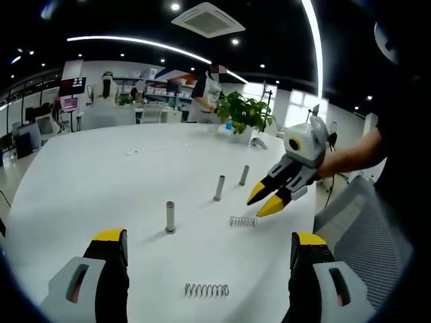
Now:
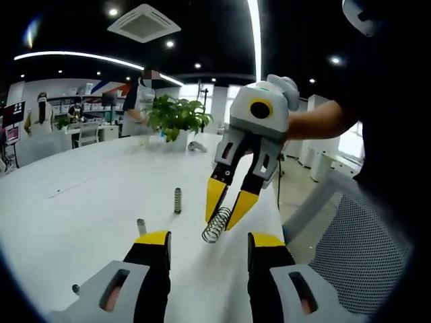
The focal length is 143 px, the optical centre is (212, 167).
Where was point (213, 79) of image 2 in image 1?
[277, 82]
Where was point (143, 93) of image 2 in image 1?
[212, 85]
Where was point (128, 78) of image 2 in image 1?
[192, 68]
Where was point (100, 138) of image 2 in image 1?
[163, 120]
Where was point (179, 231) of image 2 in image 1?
[242, 195]
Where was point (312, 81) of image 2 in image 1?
[369, 97]
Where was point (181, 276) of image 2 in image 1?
[239, 221]
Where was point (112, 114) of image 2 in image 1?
[176, 100]
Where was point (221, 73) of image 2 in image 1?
[285, 76]
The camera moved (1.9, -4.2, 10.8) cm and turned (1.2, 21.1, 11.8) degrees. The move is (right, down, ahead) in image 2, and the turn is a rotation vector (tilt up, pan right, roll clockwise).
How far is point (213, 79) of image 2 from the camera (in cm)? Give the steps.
In image 1: (277, 82)
Lens distortion: too large to triangulate
Depth by eye ≈ 460.1 cm
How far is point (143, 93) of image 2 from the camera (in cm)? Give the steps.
In image 1: (212, 85)
Lens distortion: too large to triangulate
Depth by eye ≈ 113.2 cm
